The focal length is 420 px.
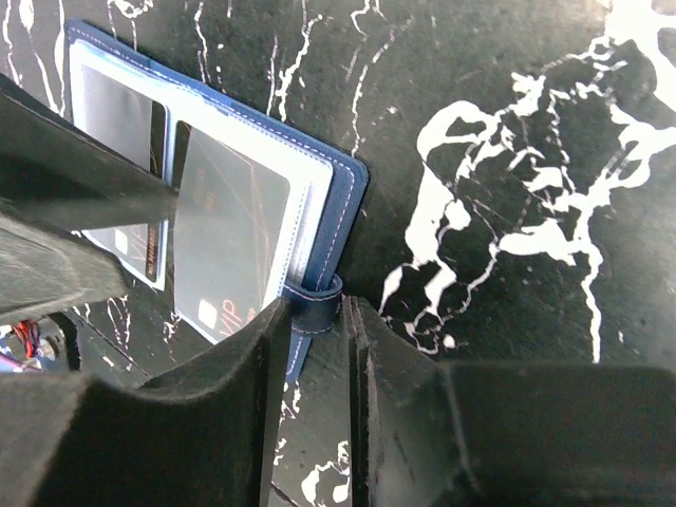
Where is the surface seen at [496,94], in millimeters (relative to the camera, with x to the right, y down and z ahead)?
(40, -41, 105)

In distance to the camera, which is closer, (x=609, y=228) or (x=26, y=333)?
(x=609, y=228)

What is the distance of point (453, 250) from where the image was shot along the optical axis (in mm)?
126

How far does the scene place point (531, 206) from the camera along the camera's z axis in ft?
0.361

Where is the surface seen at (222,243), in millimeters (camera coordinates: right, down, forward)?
(-45, -5, 161)

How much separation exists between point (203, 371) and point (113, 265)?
56 mm

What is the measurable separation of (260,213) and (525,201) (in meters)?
0.085

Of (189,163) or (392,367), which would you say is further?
(189,163)

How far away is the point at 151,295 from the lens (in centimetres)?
22.6

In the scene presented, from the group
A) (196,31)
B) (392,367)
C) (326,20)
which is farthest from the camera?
(196,31)

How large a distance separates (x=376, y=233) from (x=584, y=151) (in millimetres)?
63

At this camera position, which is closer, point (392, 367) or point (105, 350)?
point (392, 367)

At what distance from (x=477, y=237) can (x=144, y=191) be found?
0.126 m

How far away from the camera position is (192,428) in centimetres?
5.2

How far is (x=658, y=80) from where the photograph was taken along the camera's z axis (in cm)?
8.8

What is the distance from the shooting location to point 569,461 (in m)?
0.030

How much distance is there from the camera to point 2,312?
4.46 inches

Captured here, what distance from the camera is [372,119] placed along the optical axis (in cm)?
12.5

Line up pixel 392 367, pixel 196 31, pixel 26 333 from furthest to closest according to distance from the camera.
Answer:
pixel 26 333 → pixel 196 31 → pixel 392 367

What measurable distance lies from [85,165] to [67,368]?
0.780 ft

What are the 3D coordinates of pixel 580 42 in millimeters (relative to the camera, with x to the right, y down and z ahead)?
(55, -48, 93)

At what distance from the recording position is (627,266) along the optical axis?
10.3 cm

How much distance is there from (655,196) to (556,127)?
0.090 ft
